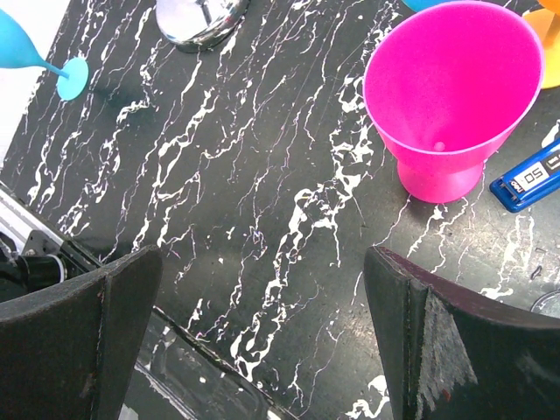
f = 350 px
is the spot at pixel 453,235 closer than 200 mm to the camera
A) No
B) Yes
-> A
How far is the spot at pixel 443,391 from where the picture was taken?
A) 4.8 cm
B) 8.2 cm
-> B
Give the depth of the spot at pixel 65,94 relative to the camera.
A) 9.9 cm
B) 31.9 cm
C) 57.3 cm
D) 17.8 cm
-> C
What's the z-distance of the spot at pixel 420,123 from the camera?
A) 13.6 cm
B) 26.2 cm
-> B
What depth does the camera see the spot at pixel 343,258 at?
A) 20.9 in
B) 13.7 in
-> B
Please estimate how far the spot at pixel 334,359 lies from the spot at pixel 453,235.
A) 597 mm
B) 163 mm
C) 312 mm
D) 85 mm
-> B
